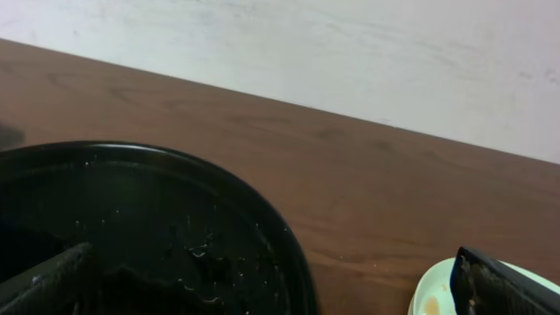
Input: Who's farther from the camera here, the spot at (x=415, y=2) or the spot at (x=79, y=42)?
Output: The spot at (x=79, y=42)
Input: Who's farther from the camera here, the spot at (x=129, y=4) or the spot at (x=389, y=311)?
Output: The spot at (x=129, y=4)
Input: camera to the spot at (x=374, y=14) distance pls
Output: 0.534m
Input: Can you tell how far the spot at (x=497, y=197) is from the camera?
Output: 0.512m
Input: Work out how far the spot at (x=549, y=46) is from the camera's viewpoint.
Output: 0.519m
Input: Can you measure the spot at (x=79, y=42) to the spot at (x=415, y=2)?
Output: 0.582m
